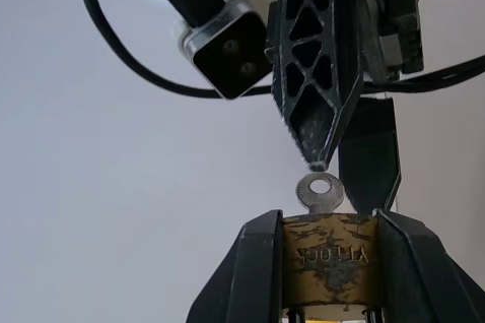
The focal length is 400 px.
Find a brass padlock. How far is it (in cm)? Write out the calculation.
Location: (332, 278)
Edge pixels: (332, 213), (332, 319)
Size in pixels = 319 − 213 = 106 px
Actual size ≈ 2.4 cm
Distance = focal length × actual size ÷ size in pixels = 400 × 2.4 ÷ 106 = 9.1 cm
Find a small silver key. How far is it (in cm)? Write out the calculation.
Location: (321, 202)
Edge pixels: (296, 192), (343, 192)
Size in pixels = 343 − 296 = 47 px
Actual size ≈ 1.2 cm
Distance = focal length × actual size ÷ size in pixels = 400 × 1.2 ÷ 47 = 10.2 cm
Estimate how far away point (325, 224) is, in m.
0.091
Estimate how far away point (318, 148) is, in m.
0.111
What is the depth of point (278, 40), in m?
0.126
